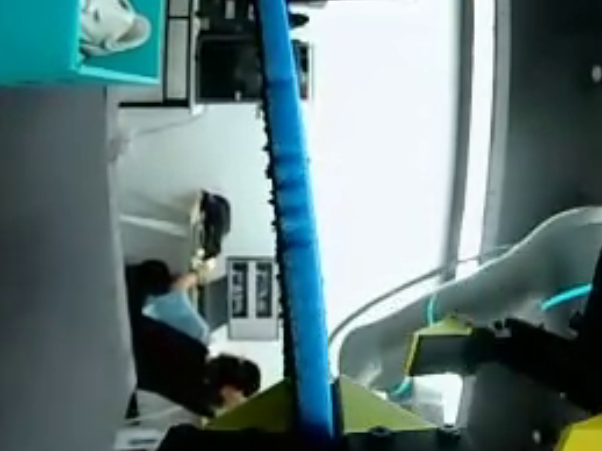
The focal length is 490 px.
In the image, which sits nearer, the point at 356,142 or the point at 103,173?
the point at 103,173

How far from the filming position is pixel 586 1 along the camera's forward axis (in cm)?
273.0

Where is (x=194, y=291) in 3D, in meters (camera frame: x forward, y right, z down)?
(2.908, -0.645, 0.403)

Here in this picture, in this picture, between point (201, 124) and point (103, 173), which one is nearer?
point (103, 173)

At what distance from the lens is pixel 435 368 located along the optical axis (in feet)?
0.727

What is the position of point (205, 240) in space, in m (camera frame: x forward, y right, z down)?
(2.949, -0.578, 0.095)

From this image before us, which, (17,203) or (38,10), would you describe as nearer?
(38,10)

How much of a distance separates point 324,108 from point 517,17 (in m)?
1.440

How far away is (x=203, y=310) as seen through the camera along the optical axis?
10.631 ft

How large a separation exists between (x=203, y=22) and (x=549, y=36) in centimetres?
226.7

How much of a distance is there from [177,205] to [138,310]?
3.142ft

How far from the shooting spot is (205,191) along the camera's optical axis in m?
3.058

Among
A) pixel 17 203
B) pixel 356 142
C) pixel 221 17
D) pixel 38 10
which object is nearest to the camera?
pixel 38 10

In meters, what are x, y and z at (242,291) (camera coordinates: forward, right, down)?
(3.289, -0.393, 0.449)

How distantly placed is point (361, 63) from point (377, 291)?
1.602m

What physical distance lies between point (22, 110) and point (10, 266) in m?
0.179

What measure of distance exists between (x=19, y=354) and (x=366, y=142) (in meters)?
2.930

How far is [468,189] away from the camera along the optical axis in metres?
3.233

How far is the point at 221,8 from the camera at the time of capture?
2553 mm

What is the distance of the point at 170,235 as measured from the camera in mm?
3117

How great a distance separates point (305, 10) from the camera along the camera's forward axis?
288.2 cm

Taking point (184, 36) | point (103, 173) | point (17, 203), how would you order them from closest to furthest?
point (17, 203)
point (103, 173)
point (184, 36)

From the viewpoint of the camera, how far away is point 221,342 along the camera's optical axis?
3.371m
